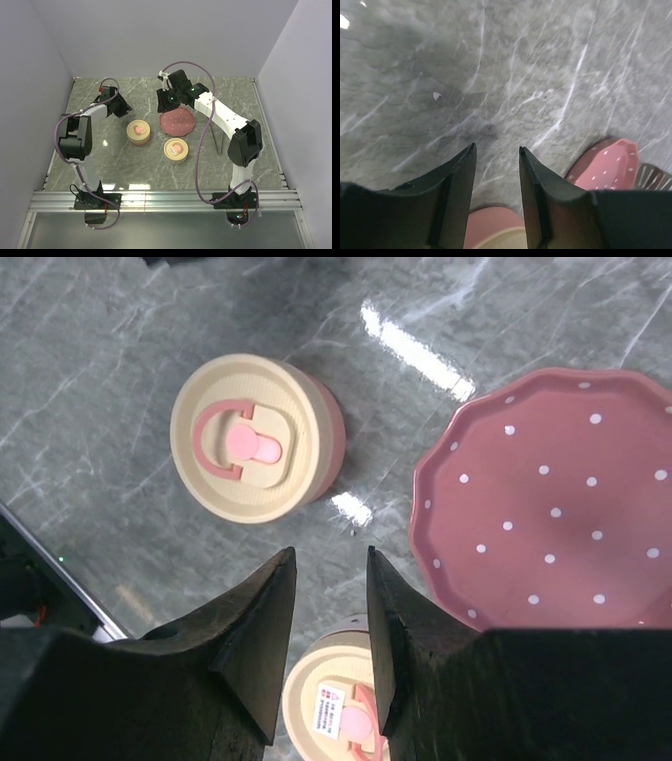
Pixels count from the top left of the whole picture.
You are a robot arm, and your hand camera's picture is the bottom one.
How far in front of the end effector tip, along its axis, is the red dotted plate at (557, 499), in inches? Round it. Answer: 4 inches
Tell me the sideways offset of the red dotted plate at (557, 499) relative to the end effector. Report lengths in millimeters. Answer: 147 millimeters right
